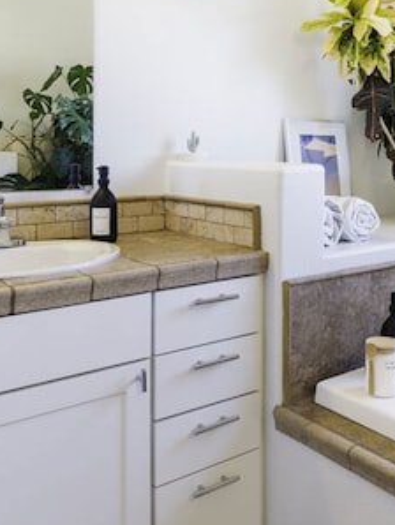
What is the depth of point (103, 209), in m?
1.848
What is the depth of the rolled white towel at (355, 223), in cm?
192.7
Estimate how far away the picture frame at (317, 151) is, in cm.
252.1
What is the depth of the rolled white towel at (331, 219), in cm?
184.1
